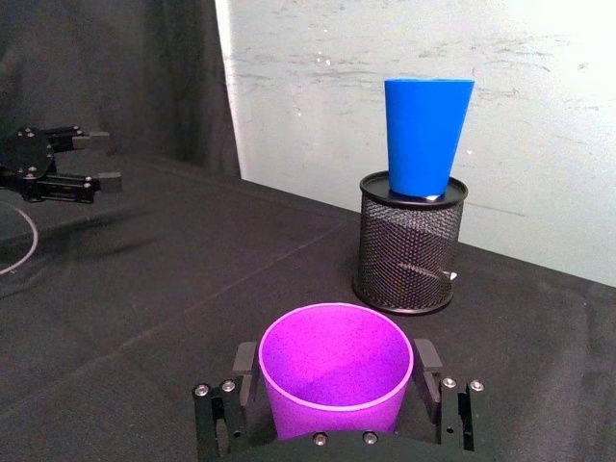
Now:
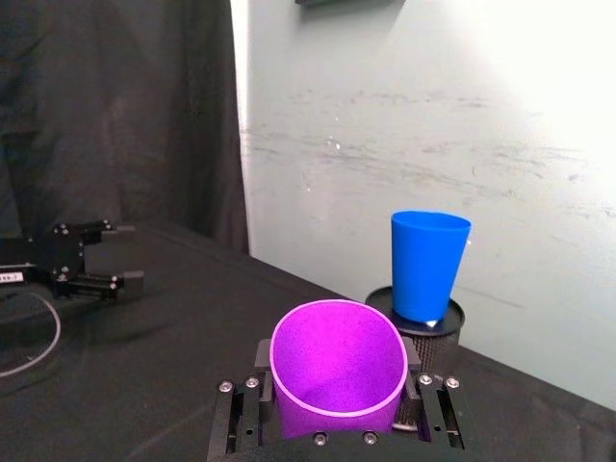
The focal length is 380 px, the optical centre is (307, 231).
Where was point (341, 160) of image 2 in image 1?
[332, 77]
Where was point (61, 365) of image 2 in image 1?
[44, 277]
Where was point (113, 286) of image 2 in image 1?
[87, 185]
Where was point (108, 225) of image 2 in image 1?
[79, 131]
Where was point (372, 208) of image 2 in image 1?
[367, 126]
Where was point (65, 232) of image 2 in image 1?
[31, 135]
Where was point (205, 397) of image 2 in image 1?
[196, 296]
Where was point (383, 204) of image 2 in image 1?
[378, 121]
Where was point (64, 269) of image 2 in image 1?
[32, 168]
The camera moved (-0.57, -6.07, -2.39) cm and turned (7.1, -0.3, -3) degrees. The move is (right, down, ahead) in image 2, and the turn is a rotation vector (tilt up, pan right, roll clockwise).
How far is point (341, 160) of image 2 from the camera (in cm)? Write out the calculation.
In image 1: (332, 77)
Lens distortion: small
With the camera's turn undone = (332, 77) rotated by (-7.1, 0.3, 3) degrees = (339, 131)
Disparity in y = 131 - 160 = -29 px
Pixels from centre = 131 - 231 = -100 px
Depth = (focal length · move down - pixels from centre · move ahead) / disparity = (380 · (-6.07) - (-100) · (-2.39)) / (-29) = (-2306.6 - 239) / (-29) = -2545.6 / (-29) = 87.8 cm
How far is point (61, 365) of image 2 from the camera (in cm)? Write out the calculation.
In image 1: (44, 277)
Lens distortion: small
With the camera's turn undone = (44, 277) rotated by (-7.1, 0.3, 3) degrees = (38, 311)
Disparity in y = 311 - 365 = -54 px
Pixels from centre = 311 - 231 = 80 px
Depth = (focal length · move down - pixels from centre · move ahead) / disparity = (380 · (-6.07) - 80 · (-2.39)) / (-54) = (-2306.6 - (-191.2)) / (-54) = -2115.4 / (-54) = 39.2 cm
